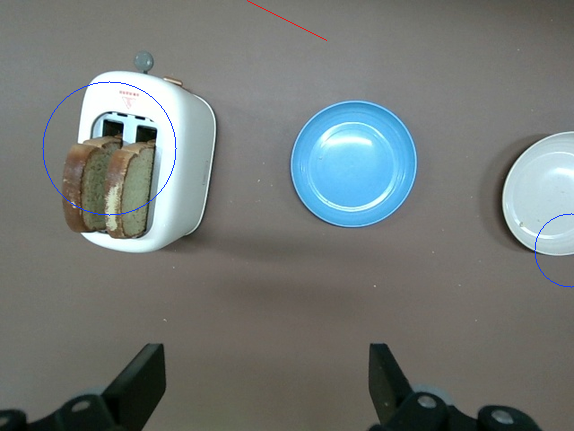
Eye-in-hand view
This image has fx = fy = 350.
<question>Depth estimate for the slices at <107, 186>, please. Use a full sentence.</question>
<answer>The slices at <107, 186> are at a depth of 0.35 m.</answer>
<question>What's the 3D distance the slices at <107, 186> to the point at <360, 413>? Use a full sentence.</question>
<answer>The slices at <107, 186> and the point at <360, 413> are 0.59 m apart.</answer>
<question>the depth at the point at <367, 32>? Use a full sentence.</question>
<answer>Seen from the camera, the point at <367, 32> lies at a depth of 0.54 m.</answer>
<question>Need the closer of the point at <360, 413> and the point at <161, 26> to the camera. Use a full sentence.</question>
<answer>The point at <360, 413> and the point at <161, 26> differ in depth, and the closer of them is the point at <161, 26>.</answer>
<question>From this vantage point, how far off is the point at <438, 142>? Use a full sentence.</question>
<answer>The point at <438, 142> lies at roughly 0.56 m from the camera.</answer>
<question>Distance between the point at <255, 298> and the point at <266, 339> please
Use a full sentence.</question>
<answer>The 3D distance between the point at <255, 298> and the point at <266, 339> comes to 0.08 m.</answer>
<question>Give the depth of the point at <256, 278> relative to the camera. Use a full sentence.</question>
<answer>By my estimate, the point at <256, 278> is 0.61 m from the camera.</answer>
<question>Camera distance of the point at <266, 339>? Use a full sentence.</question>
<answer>The point at <266, 339> lies at roughly 0.63 m from the camera.</answer>
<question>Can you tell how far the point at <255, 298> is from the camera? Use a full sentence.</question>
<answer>The z-distance from the camera to the point at <255, 298> is 0.62 m.</answer>
